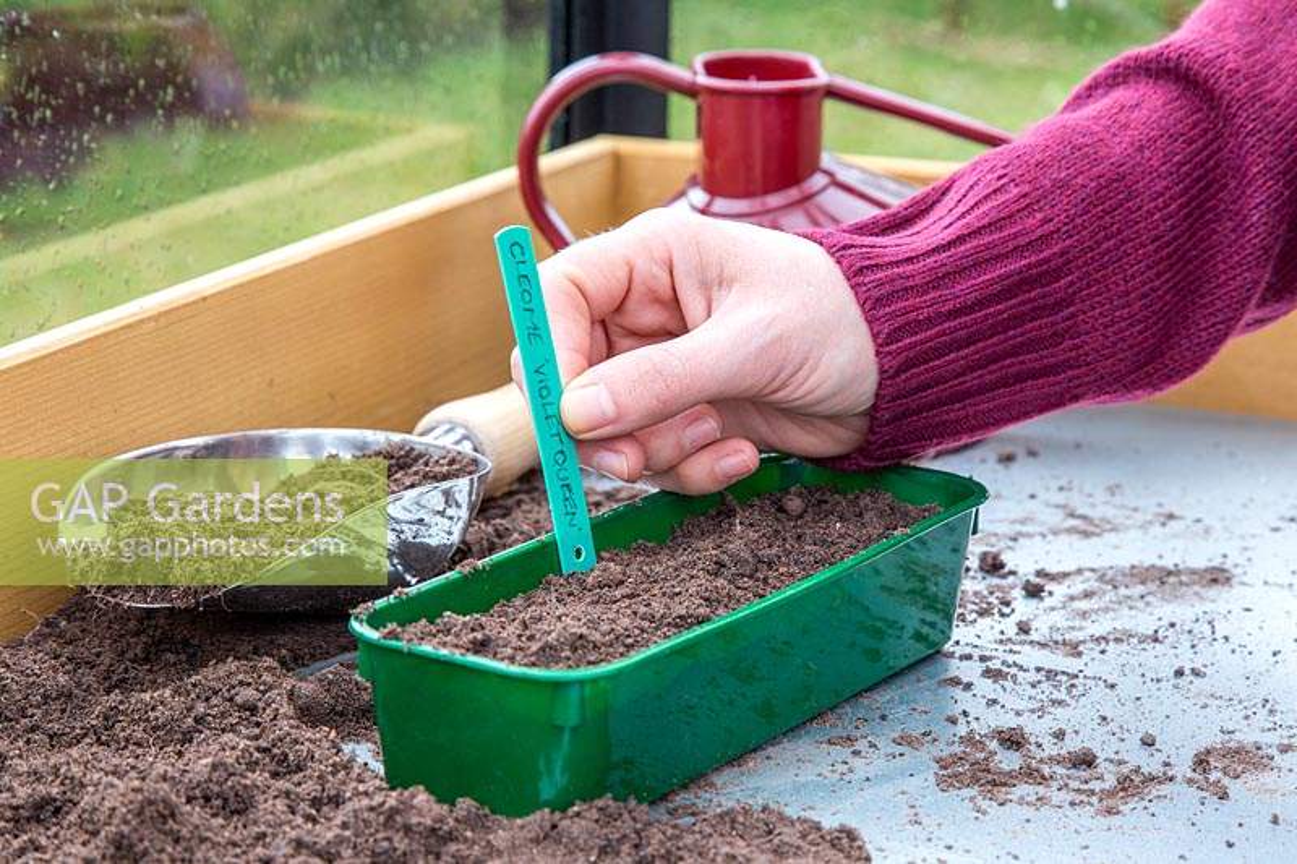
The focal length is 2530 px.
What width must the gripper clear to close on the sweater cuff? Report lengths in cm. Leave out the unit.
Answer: 10.0
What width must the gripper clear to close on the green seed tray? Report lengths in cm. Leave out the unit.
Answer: 8.7
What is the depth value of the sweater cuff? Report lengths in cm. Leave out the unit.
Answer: 91.1
